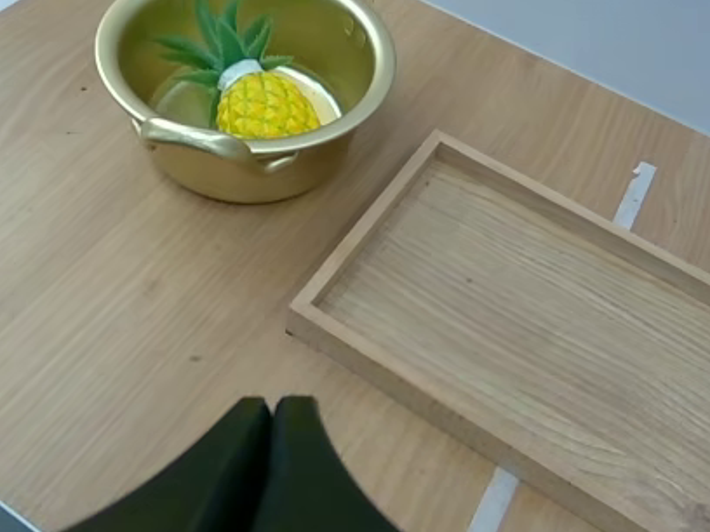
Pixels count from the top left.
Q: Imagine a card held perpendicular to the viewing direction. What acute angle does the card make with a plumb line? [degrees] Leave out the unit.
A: 56
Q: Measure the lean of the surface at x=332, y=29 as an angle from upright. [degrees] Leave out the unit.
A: 8
